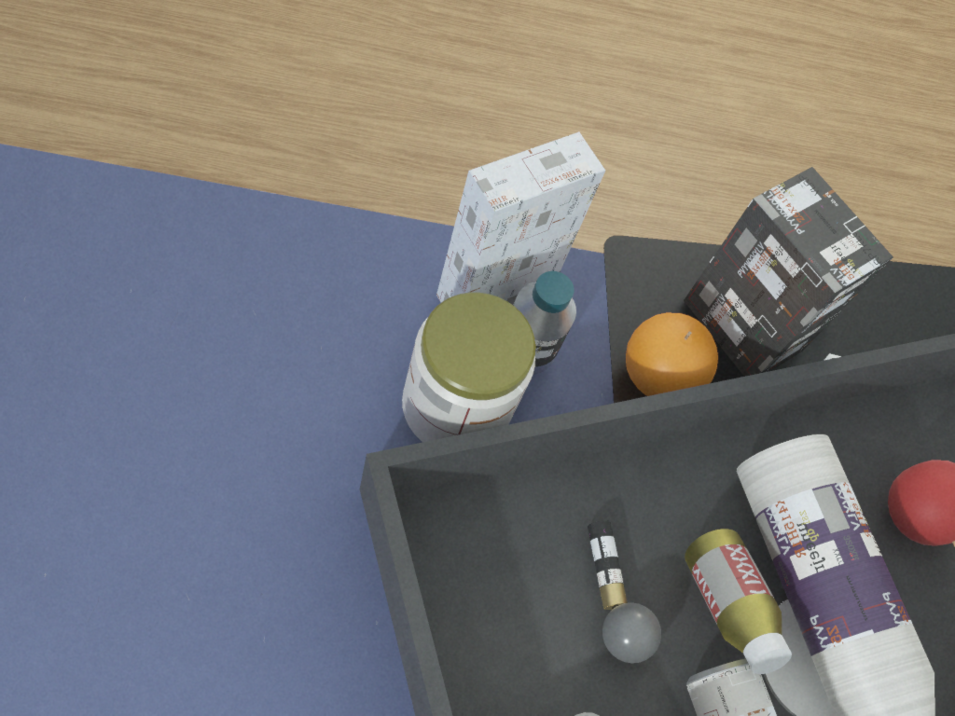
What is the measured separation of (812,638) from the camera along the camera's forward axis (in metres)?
0.762

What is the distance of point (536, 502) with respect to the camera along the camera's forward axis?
32.35 inches

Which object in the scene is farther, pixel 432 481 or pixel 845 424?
pixel 845 424

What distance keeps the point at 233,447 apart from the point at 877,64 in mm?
1690

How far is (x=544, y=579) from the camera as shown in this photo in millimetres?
795

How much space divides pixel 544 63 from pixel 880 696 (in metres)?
1.407

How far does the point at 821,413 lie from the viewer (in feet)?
2.960

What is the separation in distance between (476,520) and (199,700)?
237 millimetres

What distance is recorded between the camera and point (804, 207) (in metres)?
0.799

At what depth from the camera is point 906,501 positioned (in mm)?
823

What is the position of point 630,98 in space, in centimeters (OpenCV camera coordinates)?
(27.8, -47.0, 188.8)

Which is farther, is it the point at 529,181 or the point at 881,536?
the point at 881,536

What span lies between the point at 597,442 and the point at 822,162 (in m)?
1.266

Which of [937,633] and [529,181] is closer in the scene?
[529,181]

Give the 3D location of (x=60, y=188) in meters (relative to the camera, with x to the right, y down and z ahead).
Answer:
(-0.353, -0.143, 0.882)

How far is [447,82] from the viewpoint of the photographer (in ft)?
6.016

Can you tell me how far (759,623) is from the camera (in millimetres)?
732
